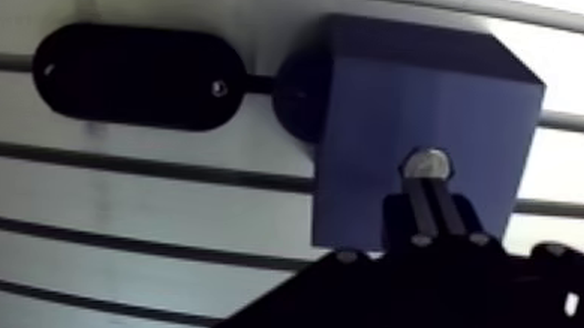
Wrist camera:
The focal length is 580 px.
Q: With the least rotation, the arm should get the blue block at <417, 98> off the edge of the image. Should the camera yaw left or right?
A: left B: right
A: A
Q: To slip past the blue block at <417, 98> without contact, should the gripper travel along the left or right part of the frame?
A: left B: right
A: A
